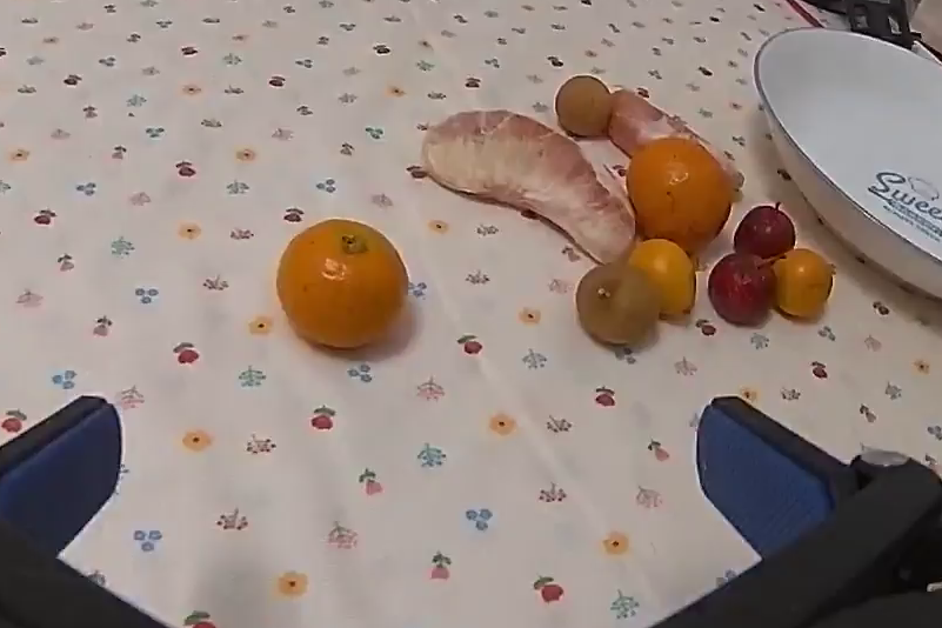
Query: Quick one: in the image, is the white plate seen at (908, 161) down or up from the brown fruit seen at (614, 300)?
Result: up
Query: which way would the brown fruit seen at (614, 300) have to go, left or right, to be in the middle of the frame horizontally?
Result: left
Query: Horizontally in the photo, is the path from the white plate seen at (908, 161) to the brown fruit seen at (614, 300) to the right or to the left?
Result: left
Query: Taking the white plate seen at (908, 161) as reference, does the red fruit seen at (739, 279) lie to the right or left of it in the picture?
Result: left
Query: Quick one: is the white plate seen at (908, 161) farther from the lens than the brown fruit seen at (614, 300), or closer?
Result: farther
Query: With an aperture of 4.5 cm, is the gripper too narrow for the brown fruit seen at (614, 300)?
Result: nope
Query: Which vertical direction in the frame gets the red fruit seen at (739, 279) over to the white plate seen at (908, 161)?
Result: up
